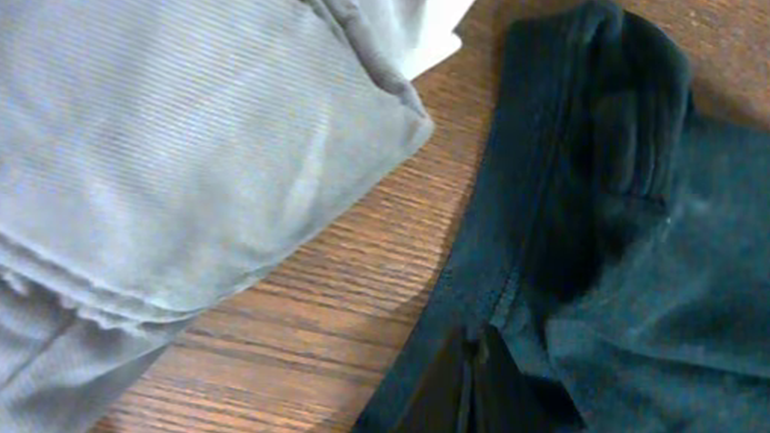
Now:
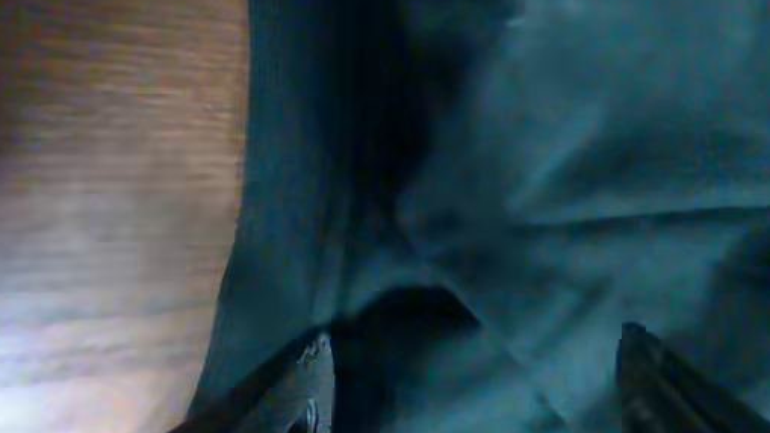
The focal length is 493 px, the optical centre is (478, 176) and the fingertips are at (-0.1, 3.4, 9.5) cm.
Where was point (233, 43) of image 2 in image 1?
[465, 178]
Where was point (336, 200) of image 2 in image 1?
[504, 296]
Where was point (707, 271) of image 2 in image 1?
out of view
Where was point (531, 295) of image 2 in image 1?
[627, 414]
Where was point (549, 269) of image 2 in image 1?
[644, 396]
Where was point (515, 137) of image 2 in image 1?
[648, 287]
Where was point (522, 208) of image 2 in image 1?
[636, 339]
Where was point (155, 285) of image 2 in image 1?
[368, 322]
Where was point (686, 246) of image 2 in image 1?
[762, 409]
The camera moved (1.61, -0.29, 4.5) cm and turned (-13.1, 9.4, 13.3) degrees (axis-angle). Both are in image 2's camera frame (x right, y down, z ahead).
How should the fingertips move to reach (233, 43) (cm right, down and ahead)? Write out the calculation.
Same point in image 1: (465, 178)
Lens distortion: small
With the camera's turn undone = (465, 178) rotated by (13.1, -9.4, -13.3) degrees = (369, 76)
Shift in x = 369 - 233 = 136 px
Pixels from centre = 369 - 478 = -109 px
Depth = (focal length × move right - pixels from centre × move ahead) / shift = (493 × 1.61 - (-109) × 4.5) / 136 = (793.73 - (-490.5)) / 136 = 1284.23 / 136 = 9.4 cm
Right of the camera = (x - centre x) × depth / focal length = (233 - 478) × 9.4 / 493 = -4.7 cm
Down from the camera = (y - centre y) × depth / focal length = (43 - 176) × 9.4 / 493 = -2.5 cm
From the fingertips = (right, down, depth) - fingertips = (-4.7, -2.5, 9.4) - (-0.1, 3.4, 9.5) = (-4.6, -5.9, -0.1) cm
Would closing now pinch that exact spot? no
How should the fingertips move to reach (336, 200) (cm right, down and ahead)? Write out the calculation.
Same point in image 1: (504, 296)
Lens distortion: small
With the camera's turn undone = (504, 296) rotated by (13.1, -9.4, -13.3) degrees = (437, 182)
Shift in x = 437 - 336 = 101 px
Pixels from centre = 437 - 478 = -41 px
Depth = (focal length × move right - pixels from centre × move ahead) / shift = (493 × 1.61 - (-41) × 4.5) / 101 = (793.73 - (-184.5)) / 101 = 978.23 / 101 = 9.7 cm
Right of the camera = (x - centre x) × depth / focal length = (336 - 478) × 9.7 / 493 = -2.8 cm
Down from the camera = (y - centre y) × depth / focal length = (200 - 176) × 9.7 / 493 = 0.5 cm
From the fingertips = (right, down, depth) - fingertips = (-2.8, 0.5, 9.7) - (-0.1, 3.4, 9.5) = (-2.7, -2.9, 0.2) cm
Would closing now pinch that exact spot? no
